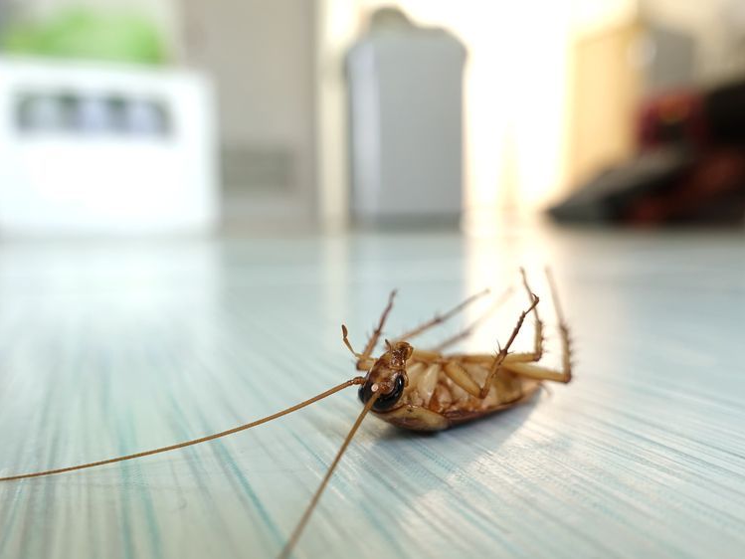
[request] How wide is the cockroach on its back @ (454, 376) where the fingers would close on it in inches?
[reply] ~0.5 in.
